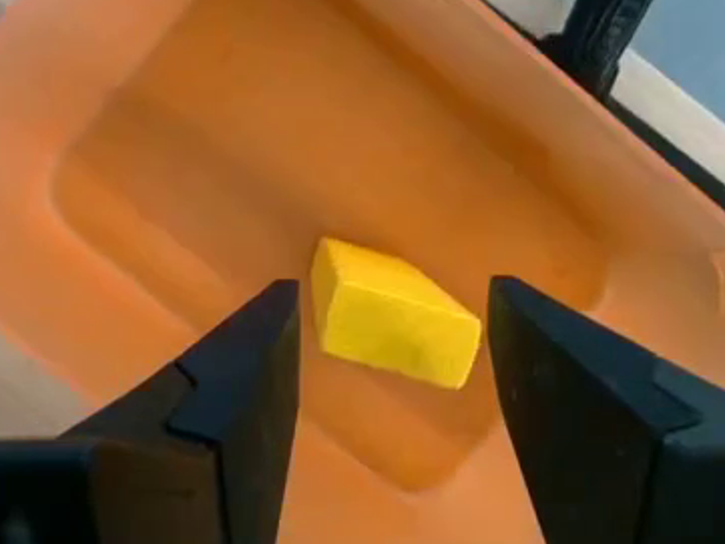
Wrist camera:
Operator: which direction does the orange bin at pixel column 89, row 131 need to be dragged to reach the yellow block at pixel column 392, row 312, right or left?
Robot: right
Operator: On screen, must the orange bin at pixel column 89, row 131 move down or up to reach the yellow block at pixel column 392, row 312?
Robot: down
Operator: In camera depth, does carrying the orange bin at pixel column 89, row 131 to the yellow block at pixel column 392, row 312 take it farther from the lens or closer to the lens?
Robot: closer
